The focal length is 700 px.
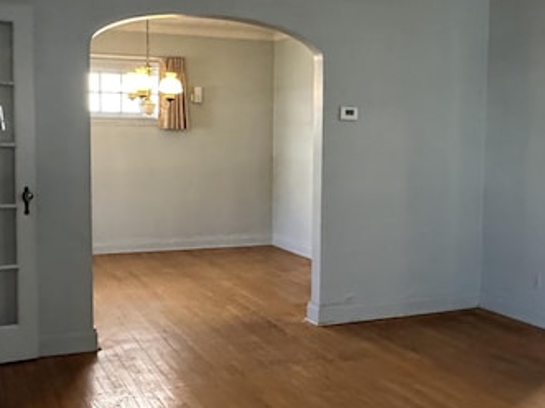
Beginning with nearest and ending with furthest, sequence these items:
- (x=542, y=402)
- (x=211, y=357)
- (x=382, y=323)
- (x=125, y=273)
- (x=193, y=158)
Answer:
(x=542, y=402) → (x=211, y=357) → (x=382, y=323) → (x=125, y=273) → (x=193, y=158)

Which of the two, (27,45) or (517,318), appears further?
(517,318)

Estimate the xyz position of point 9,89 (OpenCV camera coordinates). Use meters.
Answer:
(-1.61, -0.70, 4.37)

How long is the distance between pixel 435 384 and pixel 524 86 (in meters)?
2.53

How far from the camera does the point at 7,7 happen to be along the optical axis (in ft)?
13.9

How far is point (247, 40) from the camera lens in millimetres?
8904

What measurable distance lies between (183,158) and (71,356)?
4.44 m

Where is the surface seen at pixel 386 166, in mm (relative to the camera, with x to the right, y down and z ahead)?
(894, -292, 5456)

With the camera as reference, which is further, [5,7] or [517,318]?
[517,318]

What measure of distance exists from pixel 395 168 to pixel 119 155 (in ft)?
13.5

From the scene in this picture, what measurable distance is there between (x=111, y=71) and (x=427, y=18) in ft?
14.1

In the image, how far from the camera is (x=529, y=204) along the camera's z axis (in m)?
5.31

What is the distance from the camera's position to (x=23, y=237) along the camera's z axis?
4416mm

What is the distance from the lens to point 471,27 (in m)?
5.61

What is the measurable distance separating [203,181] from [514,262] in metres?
4.43

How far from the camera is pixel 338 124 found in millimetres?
5278

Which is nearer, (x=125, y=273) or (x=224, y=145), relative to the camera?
(x=125, y=273)

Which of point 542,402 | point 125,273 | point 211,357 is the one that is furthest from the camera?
point 125,273

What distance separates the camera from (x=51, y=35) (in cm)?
447

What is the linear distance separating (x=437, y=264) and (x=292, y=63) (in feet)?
12.6

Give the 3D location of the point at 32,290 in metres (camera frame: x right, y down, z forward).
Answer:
(-1.50, 0.54, 4.45)

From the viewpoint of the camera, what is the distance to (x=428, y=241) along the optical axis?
222 inches

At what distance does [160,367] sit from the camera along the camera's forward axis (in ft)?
14.2
